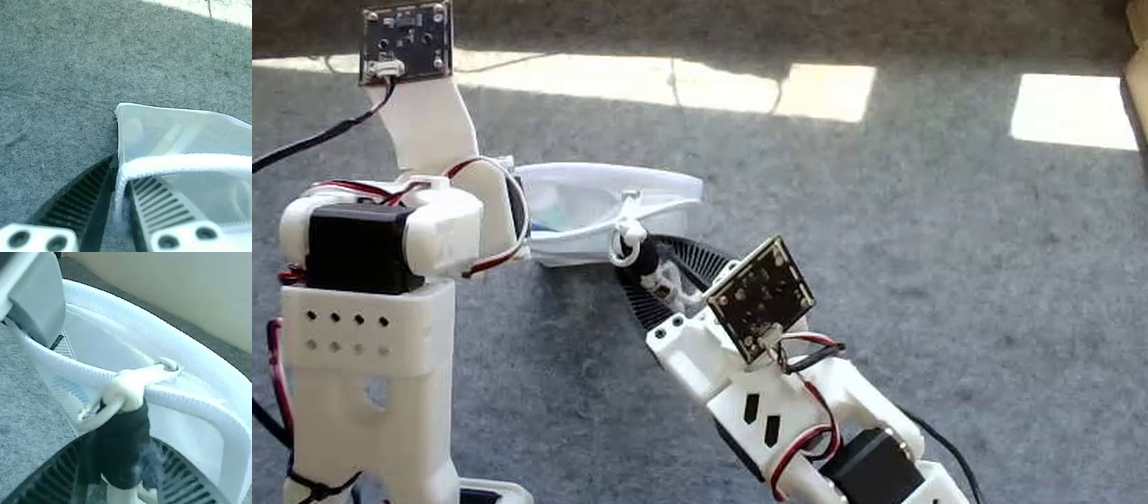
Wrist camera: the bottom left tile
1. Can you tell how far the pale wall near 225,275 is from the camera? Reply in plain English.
In camera coordinates, the pale wall near 225,275 has a depth of 49.5 cm.
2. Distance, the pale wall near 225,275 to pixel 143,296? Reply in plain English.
distance from the pale wall near 225,275 to pixel 143,296 is roughly 18.4 cm
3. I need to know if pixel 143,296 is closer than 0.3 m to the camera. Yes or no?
no
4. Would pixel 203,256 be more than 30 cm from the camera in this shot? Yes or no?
yes
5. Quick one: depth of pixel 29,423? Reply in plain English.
Looking through the camera, pixel 29,423 is about 36.4 cm away.
